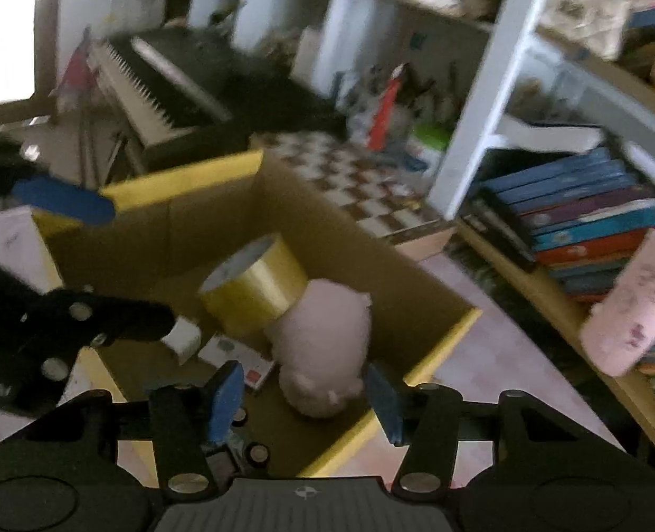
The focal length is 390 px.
Q: What's the range from the camera to the yellow tape roll at (255,288)? (Unit: centimetres)
A: Estimated at 27.2 centimeters.
Q: Can you tell me which is farther away, the spot at (10,78) or the spot at (190,427)?
A: Farther: the spot at (10,78)
Q: Let me know the depth of the pink plush toy at (323,347). (Unit: centimetres)
A: 26.8 centimeters from the camera.
Q: When you look at this picture and think about how far things are from the camera, which would you say is nearer, the spot at (161,188) or the spot at (102,1)?
A: The spot at (161,188), I think.
Q: 20 centimeters: is the spot at (300,221) farther than that from the camera? Write 1 for yes and 0 for no.
A: 1
Q: I'm wondering how far the pink plush toy at (323,347) is from the yellow tape roll at (255,288). (Unit: centimetres)
A: Roughly 6.2 centimeters.
Q: The spot at (381,56): less than 200 centimeters from camera? Write 1 for yes and 0 for no.
A: 1
Q: What is the distance between the camera and the spot at (344,162)? (Unit: centimetres)
A: Somewhere near 54.5 centimeters.
